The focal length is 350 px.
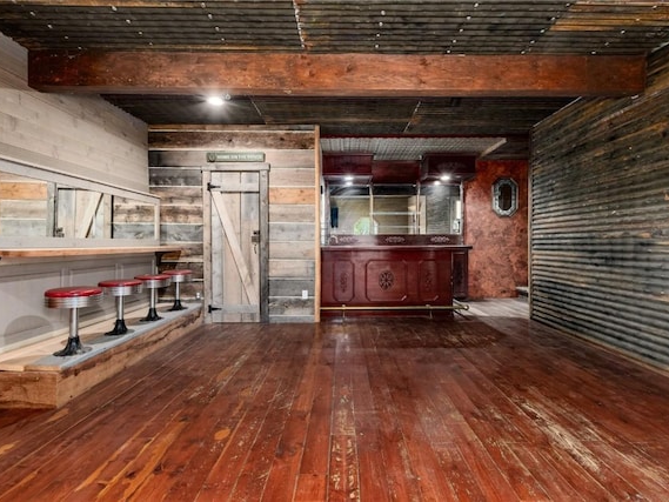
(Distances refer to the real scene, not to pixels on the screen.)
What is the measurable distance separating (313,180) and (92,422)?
12.1ft

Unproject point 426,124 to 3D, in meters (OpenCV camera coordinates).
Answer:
(1.35, -1.86, 5.06)

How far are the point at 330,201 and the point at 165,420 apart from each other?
824 centimetres

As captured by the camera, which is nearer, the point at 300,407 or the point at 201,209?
the point at 300,407

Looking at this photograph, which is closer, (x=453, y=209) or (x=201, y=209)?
(x=201, y=209)

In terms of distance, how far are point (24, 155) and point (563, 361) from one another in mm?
5283

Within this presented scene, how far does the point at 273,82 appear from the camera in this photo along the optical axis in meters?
3.25

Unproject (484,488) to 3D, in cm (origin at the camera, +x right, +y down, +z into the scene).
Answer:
(69, 109, 158)

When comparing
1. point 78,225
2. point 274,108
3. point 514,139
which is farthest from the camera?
point 514,139

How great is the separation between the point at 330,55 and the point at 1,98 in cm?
279

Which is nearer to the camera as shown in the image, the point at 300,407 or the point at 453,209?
the point at 300,407

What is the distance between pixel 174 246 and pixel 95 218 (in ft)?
3.81

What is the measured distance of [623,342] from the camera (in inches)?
135

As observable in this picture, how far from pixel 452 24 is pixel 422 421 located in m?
2.96

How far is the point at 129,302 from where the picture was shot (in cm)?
446

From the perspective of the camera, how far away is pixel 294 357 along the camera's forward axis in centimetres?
347

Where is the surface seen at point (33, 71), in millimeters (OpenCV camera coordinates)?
(-2724, -1630, 3194)

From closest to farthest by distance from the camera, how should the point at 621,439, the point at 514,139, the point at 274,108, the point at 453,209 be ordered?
the point at 621,439 → the point at 274,108 → the point at 514,139 → the point at 453,209

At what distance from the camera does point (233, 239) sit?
16.5 feet

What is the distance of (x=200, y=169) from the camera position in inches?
199

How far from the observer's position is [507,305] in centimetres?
663

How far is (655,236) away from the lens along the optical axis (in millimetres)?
3098

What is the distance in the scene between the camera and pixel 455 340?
13.4 feet
